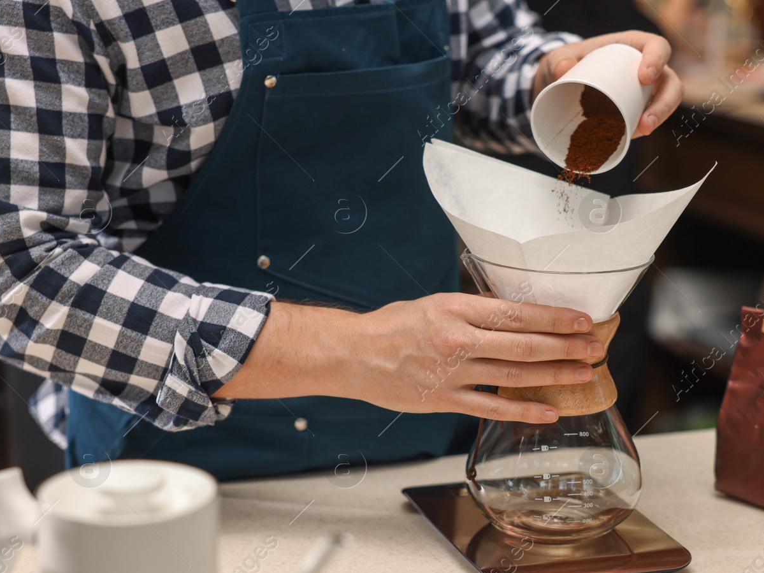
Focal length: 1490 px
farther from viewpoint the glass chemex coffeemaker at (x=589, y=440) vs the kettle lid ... the glass chemex coffeemaker
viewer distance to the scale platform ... 111.1 cm
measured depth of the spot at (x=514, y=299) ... 108.3 cm
